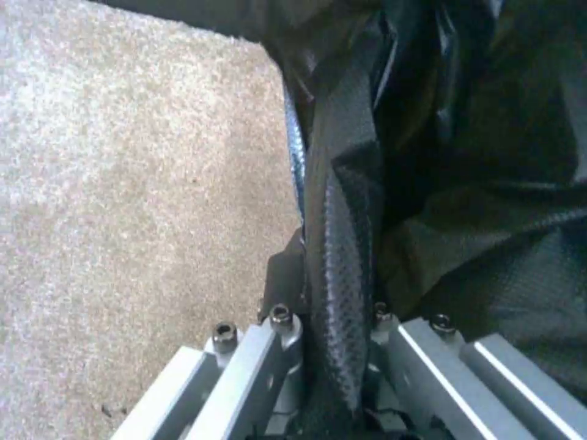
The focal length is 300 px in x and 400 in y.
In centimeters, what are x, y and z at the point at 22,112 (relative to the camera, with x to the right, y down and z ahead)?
(-34.8, -10.7, 37.9)

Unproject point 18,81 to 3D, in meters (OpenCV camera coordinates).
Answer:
(-0.362, -0.141, 0.390)

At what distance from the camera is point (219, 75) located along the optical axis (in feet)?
1.434

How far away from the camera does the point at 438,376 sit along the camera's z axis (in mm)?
75

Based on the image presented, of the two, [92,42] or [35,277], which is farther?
[92,42]

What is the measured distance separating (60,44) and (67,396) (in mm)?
353

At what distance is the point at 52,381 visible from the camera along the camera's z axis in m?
0.303

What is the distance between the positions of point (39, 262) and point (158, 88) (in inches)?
8.54

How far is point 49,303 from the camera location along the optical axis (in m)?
0.323

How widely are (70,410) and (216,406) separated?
32.6 cm

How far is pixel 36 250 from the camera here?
1.106ft

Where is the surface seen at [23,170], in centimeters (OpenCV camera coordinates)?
(-32.9, -4.8, 36.0)

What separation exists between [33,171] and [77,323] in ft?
0.525

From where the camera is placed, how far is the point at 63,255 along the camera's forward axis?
0.339 meters

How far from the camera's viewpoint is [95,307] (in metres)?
0.328

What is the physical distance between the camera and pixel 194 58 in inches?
17.29

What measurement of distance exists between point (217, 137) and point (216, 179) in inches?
1.94

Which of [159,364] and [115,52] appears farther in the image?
[115,52]

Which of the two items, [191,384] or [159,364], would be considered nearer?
[191,384]

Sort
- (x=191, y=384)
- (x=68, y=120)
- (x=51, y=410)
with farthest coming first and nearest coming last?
(x=68, y=120)
(x=51, y=410)
(x=191, y=384)

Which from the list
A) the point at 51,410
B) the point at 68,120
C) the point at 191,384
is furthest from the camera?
the point at 68,120

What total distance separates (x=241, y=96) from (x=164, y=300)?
237mm

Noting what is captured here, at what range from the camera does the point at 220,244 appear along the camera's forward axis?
1.209ft
